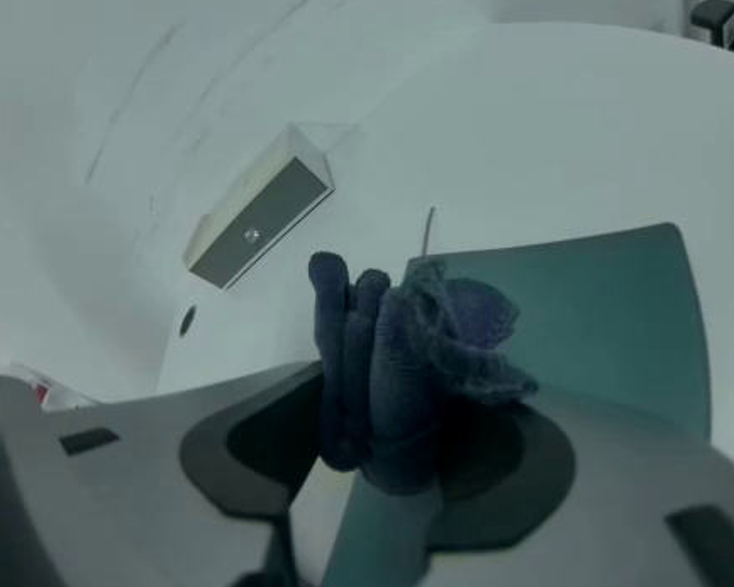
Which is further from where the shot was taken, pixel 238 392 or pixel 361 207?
pixel 361 207

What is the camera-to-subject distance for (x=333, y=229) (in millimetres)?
254

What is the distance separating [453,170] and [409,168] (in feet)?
0.16

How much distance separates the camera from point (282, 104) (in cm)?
29.2

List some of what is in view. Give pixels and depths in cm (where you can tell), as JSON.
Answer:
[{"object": "flat teal notebook", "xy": [595, 318], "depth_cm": 8.5}, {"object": "beige box", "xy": [258, 214], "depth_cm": 29.4}, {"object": "bunched dark-blue cloth", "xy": [429, 324]}]

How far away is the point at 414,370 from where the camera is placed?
3.33 inches

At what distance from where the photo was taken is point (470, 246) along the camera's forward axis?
149 mm

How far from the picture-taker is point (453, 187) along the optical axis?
17.5cm

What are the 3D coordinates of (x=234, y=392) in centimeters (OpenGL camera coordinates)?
(-4.4, -3.4, -8.2)

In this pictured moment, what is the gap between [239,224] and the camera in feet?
0.97

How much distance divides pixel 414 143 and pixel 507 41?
0.690 ft

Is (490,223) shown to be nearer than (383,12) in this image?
Yes

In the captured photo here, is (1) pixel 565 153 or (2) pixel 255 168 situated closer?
(1) pixel 565 153

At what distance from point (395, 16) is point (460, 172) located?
0.29 metres

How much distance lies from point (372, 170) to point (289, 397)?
0.24 metres

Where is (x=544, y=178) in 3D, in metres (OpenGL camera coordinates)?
(0.112, 0.067, -0.128)

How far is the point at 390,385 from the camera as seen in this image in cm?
8.6

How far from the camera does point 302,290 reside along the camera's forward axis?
0.794ft
